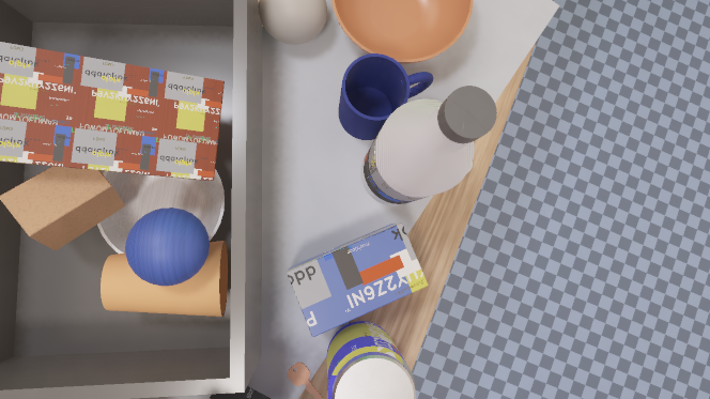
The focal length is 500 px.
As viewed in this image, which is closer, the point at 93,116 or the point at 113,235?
the point at 93,116

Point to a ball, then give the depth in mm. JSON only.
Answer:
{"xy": [292, 9], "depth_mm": 502}

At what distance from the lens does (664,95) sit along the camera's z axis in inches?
53.22

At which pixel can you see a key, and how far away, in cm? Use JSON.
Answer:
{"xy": [303, 379], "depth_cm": 54.8}

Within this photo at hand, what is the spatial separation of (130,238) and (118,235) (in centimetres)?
12.8

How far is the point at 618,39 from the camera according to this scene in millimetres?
1353

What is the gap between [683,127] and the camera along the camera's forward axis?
4.428 ft

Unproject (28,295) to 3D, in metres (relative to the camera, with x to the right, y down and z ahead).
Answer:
(-0.338, 0.099, 0.535)

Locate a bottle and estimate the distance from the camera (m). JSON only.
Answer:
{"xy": [427, 146], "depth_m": 0.328}

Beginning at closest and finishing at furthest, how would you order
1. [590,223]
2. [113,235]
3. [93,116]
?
[93,116]
[113,235]
[590,223]

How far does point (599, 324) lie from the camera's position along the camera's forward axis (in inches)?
51.17

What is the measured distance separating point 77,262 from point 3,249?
6.5 centimetres

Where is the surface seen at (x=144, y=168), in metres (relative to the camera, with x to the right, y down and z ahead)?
(-0.179, -0.027, 0.433)

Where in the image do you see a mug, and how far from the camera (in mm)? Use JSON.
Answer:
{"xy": [375, 93], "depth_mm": 571}

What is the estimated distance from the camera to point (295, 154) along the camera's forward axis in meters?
0.565

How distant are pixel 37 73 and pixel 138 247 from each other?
16.0 cm

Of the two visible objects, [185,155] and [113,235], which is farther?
[113,235]

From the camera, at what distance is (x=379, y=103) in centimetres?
57.1

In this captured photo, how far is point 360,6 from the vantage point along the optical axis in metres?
0.574

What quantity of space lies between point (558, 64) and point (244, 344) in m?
1.224

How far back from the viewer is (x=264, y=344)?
55.1 cm
